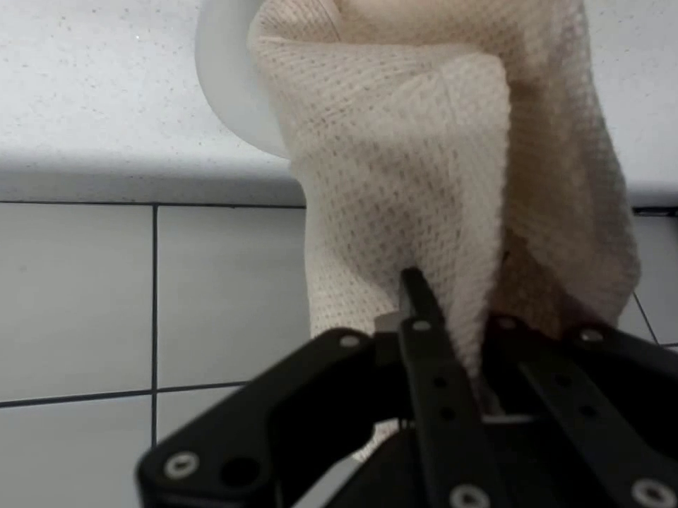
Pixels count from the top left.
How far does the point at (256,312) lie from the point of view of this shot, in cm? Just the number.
52.9
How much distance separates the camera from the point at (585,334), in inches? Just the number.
4.7
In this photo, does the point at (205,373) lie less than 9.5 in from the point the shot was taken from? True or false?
false
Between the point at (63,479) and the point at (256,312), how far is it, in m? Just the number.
0.214
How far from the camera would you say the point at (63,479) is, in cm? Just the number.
41.7
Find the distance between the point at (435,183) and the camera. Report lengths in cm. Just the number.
14.4
